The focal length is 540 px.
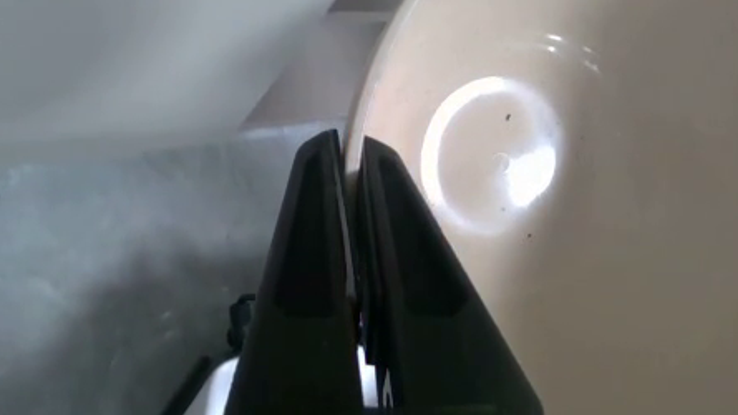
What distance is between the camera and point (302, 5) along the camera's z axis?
369 millimetres

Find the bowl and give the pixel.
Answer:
[607, 158]

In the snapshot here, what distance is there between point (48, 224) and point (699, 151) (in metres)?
0.698

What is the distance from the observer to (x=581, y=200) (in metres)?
0.174

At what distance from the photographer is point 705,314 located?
158 mm

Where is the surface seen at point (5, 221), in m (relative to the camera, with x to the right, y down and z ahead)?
(-0.452, 0.019, 0.621)

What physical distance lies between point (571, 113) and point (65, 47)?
1.019 ft

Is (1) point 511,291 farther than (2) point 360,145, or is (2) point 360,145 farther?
(1) point 511,291

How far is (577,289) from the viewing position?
169 millimetres

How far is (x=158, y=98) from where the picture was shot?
46.3cm

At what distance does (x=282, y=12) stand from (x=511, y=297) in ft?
0.914

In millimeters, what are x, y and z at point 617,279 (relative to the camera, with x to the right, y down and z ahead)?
(72, 21, 168)

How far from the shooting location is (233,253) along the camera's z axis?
2.504 ft

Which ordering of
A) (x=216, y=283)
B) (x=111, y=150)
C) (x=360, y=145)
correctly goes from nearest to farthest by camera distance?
1. (x=360, y=145)
2. (x=111, y=150)
3. (x=216, y=283)

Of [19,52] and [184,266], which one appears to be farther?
[184,266]

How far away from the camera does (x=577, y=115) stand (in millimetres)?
171

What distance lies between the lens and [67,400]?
654 mm

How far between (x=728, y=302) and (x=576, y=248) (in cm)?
3.9
